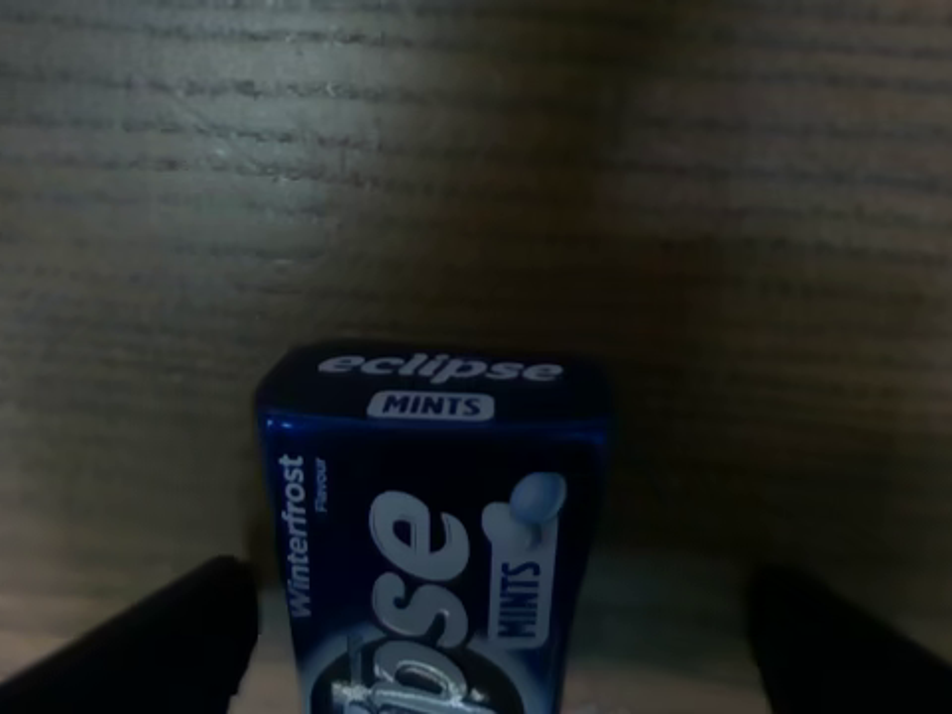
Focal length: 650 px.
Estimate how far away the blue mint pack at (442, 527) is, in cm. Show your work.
Actual span ≈ 3.4 cm
Edges: (276, 527), (594, 527)
Span in pixels = 594 − 276 = 318 px
Depth = focal length × actual span / span in pixels = 650 × 3.4 / 318 = 6.9 cm
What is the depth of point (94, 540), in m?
0.095
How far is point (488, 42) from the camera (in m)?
0.071
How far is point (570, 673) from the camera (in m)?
0.100
